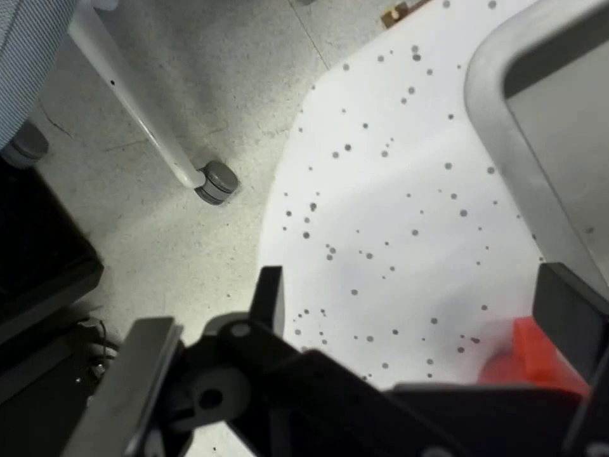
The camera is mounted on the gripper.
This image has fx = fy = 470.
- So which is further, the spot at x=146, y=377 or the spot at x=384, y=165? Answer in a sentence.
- Of the spot at x=146, y=377 and the spot at x=384, y=165, the more distant from the viewpoint is the spot at x=384, y=165.
